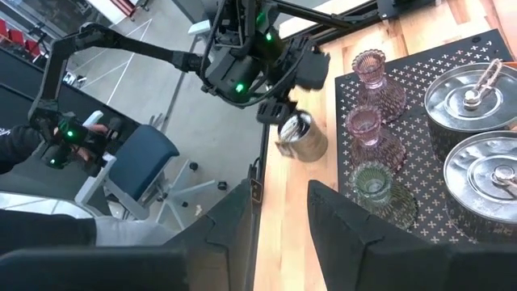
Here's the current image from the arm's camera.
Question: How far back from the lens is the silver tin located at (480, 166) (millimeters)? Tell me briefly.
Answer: Approximately 213 millimetres.

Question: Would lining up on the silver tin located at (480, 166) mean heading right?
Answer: yes

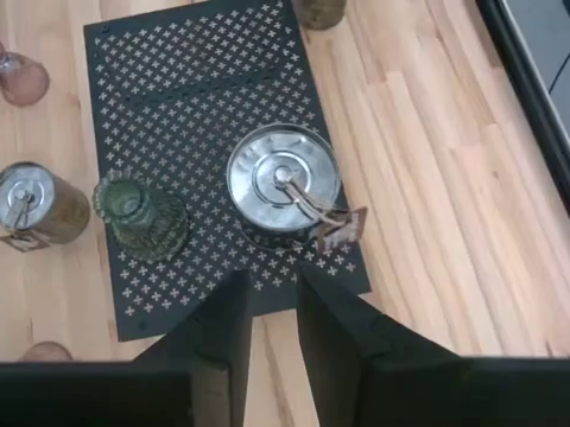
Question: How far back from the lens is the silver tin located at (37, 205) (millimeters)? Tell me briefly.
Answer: Approximately 408 millimetres.

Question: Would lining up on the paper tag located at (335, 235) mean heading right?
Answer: yes

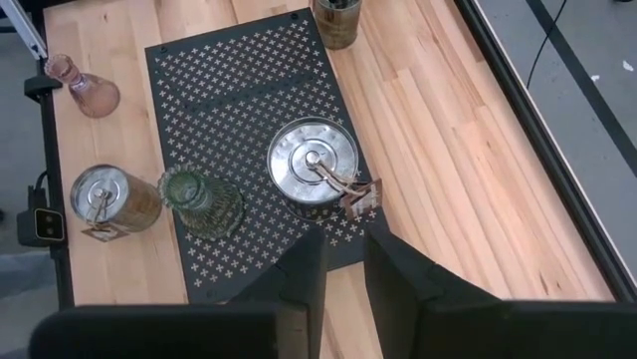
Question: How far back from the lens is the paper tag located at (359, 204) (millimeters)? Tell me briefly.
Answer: Approximately 274 millimetres.

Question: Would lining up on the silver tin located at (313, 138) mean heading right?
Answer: no

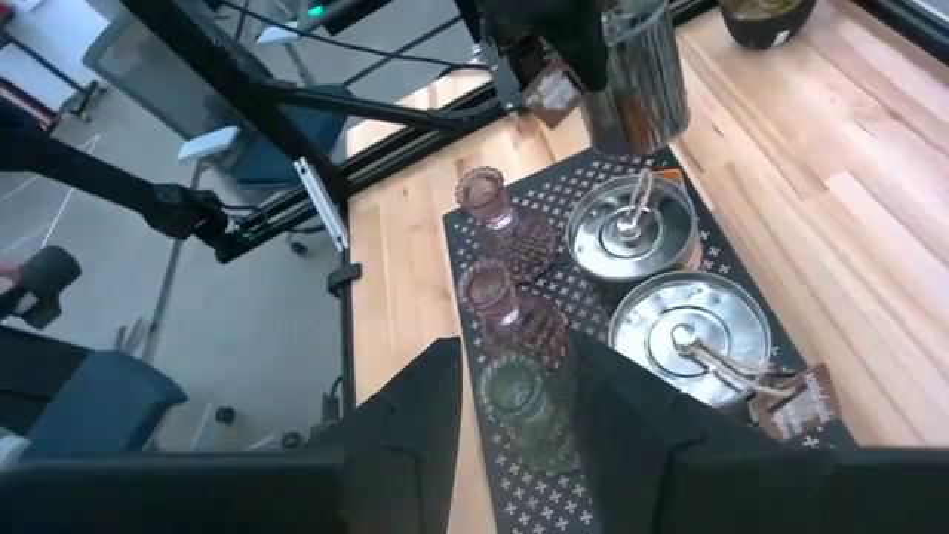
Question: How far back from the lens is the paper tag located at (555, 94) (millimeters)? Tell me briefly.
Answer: Approximately 330 millimetres.

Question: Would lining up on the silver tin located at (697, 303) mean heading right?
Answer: yes

